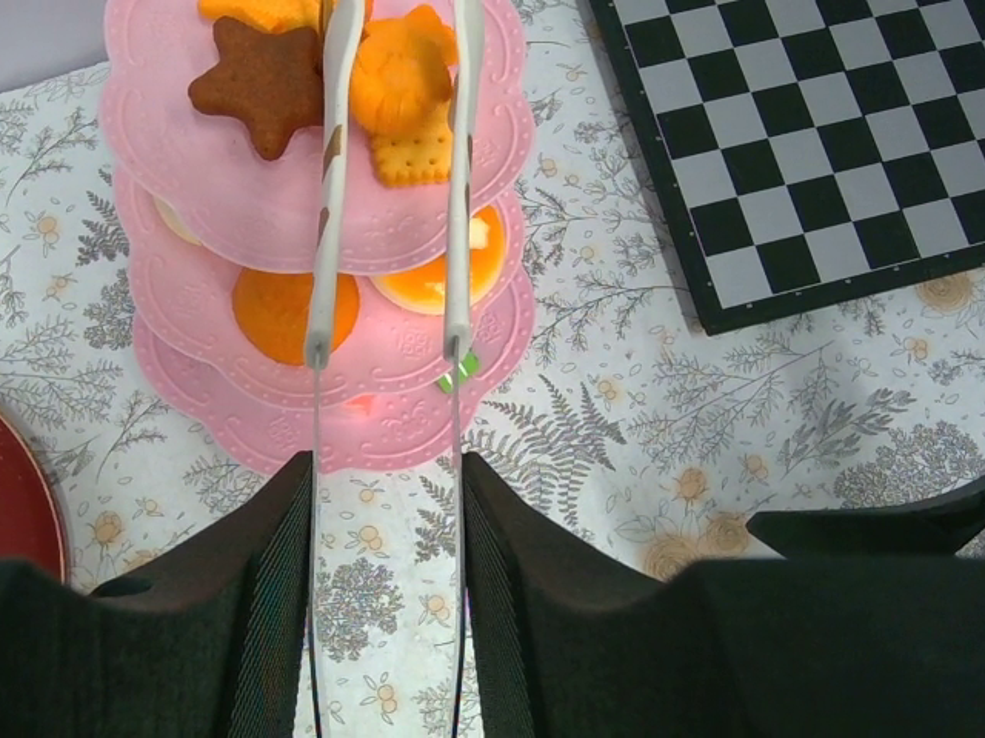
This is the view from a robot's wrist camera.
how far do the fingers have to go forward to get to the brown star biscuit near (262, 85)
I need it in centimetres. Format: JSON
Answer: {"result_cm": 13.7}
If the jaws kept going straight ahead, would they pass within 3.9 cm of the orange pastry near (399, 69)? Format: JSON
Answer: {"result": true}
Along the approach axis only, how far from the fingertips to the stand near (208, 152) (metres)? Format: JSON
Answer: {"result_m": 0.122}
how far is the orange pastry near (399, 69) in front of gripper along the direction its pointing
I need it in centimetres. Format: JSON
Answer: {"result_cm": 14.0}
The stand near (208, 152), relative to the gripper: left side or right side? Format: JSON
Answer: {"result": "left"}
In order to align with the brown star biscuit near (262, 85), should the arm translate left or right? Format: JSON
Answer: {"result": "left"}
